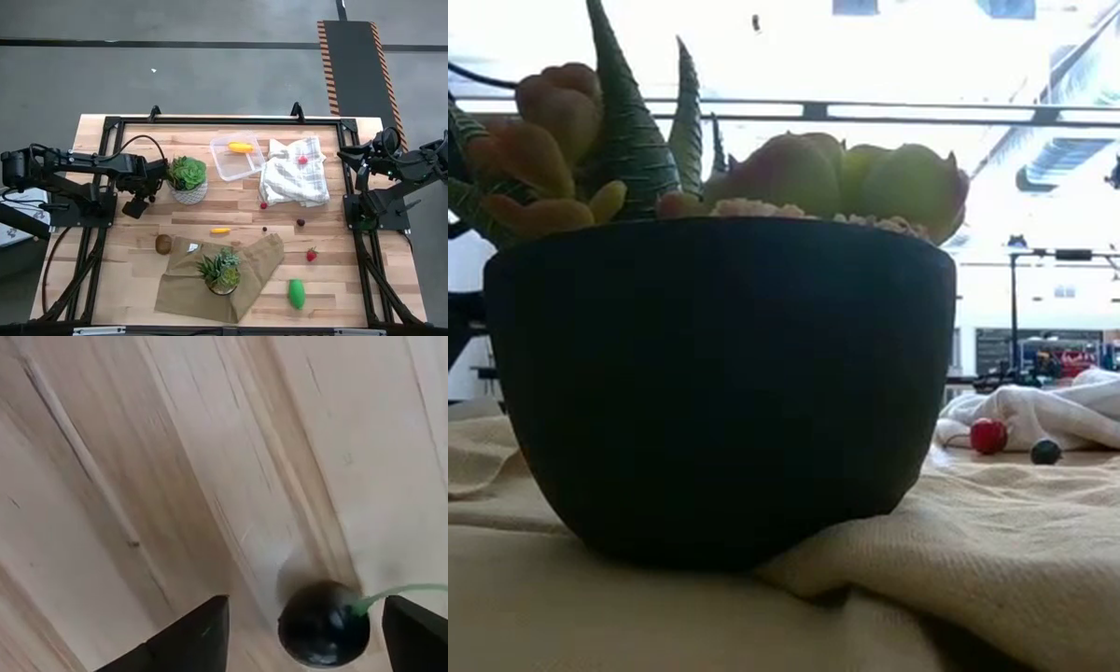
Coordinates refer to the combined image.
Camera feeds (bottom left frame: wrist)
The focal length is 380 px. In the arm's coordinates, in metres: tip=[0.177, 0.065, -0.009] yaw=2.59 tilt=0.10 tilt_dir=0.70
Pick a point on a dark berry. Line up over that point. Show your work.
Dark berry: pixel (324, 623)
Spot straight below the gripper: (314, 615)
Gap right in the picture ≈ 0.002 m
Gap up in the picture ≈ 0.002 m
Picture right, in the arm's axes = (cos(yaw), sin(yaw)) = (cos(2.59), sin(2.59)) = (-0.852, 0.524)
Picture up, in the arm's axes = (-sin(yaw), cos(yaw)) = (-0.524, -0.852)
Move = gap right × picture right + gap up × picture up = 0.002 × (-0.852, 0.524) + 0.002 × (-0.524, -0.852) = (-0.003, -0.001) m
New position = tip + move = (0.177, 0.065) + (-0.003, -0.001) = (0.174, 0.064) m
Length of the move = √((-0.003)² + (-0.001)²) = 0.003 m
Already lined up (within 0.02 m)? 0.003 < 0.02, so yes
